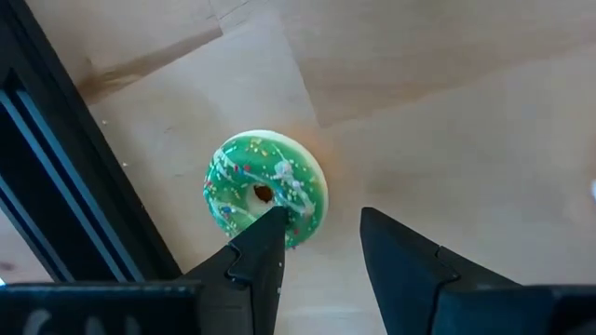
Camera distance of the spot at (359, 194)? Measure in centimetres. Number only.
11.2
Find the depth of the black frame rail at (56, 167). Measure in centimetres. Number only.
12.8
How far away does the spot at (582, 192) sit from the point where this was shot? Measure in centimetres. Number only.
9.1
